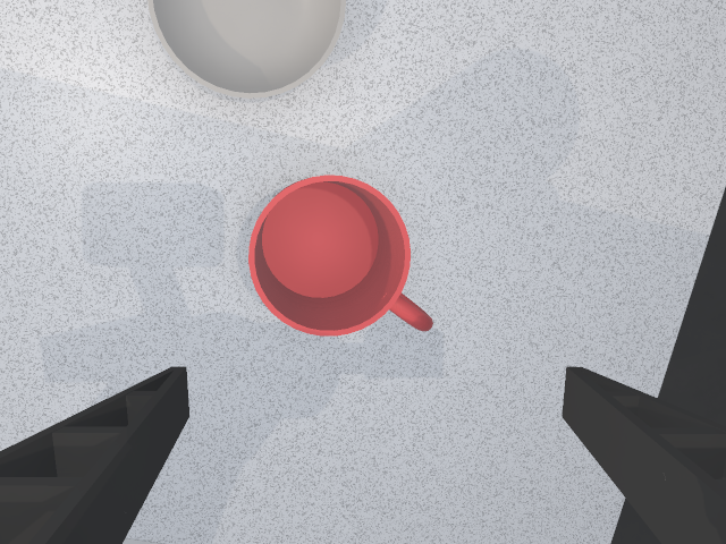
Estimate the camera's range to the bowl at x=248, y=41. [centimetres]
33.3 centimeters
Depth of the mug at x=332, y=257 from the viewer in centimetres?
36.1 centimeters
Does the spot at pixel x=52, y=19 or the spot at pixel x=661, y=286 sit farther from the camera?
The spot at pixel x=661, y=286
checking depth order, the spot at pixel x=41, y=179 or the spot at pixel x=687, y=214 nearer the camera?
The spot at pixel x=41, y=179
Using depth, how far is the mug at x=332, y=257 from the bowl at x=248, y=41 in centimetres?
14.5 centimeters
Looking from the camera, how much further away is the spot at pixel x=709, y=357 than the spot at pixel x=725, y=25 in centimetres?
78.2 centimeters
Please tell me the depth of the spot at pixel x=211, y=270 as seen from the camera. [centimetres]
35.5 centimeters
